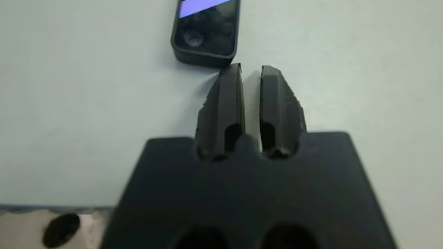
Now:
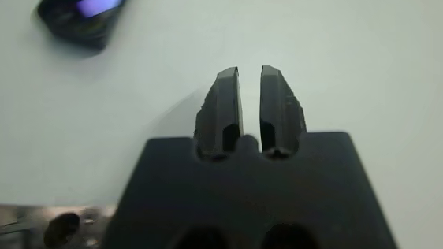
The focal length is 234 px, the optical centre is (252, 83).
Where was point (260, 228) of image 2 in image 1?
on the gripper
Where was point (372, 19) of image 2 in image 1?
out of view
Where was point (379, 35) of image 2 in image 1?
out of view
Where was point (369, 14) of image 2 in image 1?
out of view
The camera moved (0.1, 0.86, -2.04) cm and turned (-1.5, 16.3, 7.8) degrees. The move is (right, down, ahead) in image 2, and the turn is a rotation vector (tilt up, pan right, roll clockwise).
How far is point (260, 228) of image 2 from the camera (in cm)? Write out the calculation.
In image 1: it moves with the camera, so can't triangulate
Depth ≈ 4.4 cm
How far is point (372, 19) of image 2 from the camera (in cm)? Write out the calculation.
In image 1: out of view, so can't triangulate
Depth ≈ 24.5 cm
